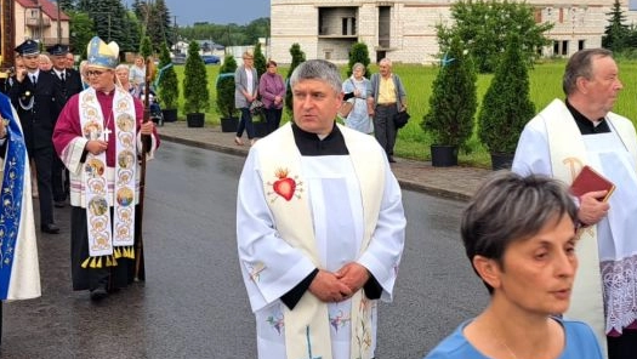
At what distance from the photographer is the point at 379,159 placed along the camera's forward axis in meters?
4.53

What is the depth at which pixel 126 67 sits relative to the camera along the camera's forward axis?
940cm

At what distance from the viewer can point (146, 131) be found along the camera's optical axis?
9133mm

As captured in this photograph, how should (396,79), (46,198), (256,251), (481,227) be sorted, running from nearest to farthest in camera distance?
(481,227), (256,251), (46,198), (396,79)

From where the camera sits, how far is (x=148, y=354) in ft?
23.3

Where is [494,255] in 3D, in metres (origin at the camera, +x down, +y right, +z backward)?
(0.18, 0.41, -2.41)

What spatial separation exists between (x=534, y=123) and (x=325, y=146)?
1256 mm

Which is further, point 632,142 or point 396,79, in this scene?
point 396,79

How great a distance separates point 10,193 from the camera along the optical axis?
7.01m

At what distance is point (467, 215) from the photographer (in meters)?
2.48

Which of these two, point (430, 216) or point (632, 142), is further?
point (430, 216)

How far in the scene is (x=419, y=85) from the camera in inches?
1707

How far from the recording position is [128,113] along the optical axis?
29.3 feet

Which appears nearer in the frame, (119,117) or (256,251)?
(256,251)

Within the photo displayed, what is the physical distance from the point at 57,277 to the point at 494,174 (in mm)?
7630

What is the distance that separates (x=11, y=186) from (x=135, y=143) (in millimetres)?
2067

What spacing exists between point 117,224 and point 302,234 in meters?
4.76

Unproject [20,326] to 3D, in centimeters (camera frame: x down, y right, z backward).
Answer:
(115, -232, -786)

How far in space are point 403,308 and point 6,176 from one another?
10.7 ft

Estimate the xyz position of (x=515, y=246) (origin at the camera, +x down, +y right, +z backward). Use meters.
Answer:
(0.15, 0.45, -2.37)

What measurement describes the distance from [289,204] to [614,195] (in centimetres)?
169

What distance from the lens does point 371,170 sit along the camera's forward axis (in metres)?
4.47

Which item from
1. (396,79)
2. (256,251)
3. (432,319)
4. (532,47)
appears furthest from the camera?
(532,47)
